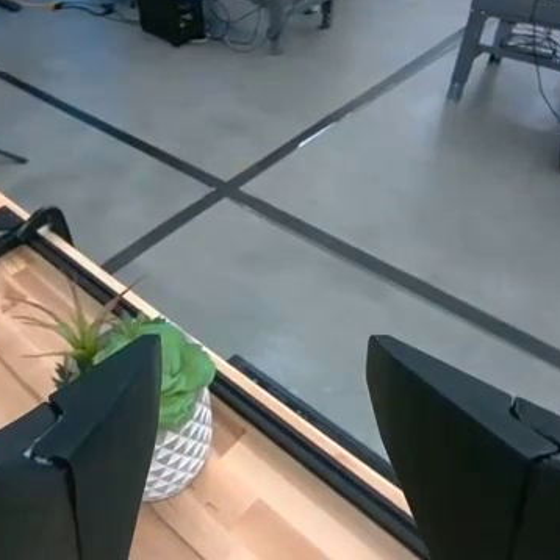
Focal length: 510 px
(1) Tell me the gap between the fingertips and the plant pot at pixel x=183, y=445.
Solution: The separation between the fingertips and the plant pot at pixel x=183, y=445 measures 36.4 cm.
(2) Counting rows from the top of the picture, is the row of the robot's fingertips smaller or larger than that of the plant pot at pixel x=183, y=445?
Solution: The row number is smaller for the robot's fingertips.
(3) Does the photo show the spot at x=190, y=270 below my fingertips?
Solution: No.
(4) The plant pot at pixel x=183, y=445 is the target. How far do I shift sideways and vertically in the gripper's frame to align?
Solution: In the gripper's own frame, pointing the fingers straight at the plant pot at pixel x=183, y=445 calls for a shift of 4.9 cm left and 23.8 cm down.
